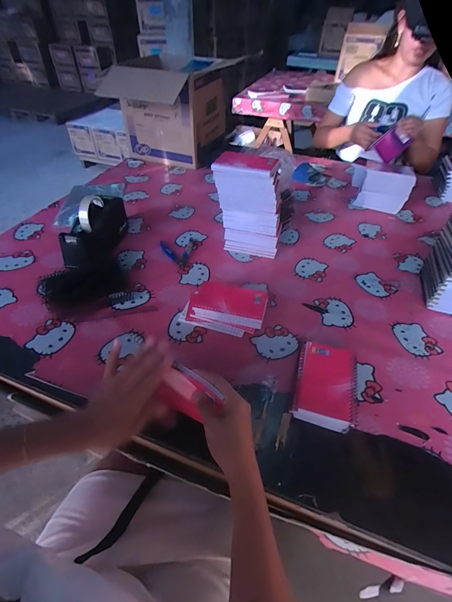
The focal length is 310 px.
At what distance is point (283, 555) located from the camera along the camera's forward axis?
1.043 m

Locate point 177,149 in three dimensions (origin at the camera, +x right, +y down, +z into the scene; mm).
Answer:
(-192, -606, 1218)

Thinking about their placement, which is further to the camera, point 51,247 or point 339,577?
point 339,577

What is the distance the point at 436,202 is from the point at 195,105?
0.886 m

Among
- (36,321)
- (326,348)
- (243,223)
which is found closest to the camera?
(326,348)

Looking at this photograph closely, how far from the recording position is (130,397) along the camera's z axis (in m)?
0.408

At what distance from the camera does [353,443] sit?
448 mm

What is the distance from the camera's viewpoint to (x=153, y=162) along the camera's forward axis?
1.206 m

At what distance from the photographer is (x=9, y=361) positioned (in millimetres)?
532

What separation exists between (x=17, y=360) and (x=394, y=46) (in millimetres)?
1617

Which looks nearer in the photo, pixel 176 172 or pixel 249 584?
pixel 249 584

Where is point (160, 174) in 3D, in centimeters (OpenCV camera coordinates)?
(-24.4, -46.9, 113.6)

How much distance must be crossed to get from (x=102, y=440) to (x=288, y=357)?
0.325 metres

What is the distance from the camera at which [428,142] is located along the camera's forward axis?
1184mm

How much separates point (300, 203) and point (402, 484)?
32.61 inches

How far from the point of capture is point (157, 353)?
16.44 inches

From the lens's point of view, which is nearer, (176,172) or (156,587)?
(156,587)

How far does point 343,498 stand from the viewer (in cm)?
39.9

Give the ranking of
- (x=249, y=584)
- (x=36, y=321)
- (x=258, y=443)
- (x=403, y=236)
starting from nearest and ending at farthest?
1. (x=249, y=584)
2. (x=258, y=443)
3. (x=36, y=321)
4. (x=403, y=236)

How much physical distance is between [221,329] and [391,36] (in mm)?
1368

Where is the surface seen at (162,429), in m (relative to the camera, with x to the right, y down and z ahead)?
(-0.093, 0.189, 0.449)

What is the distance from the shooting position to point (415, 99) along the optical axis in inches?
46.75

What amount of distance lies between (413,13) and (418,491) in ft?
4.547
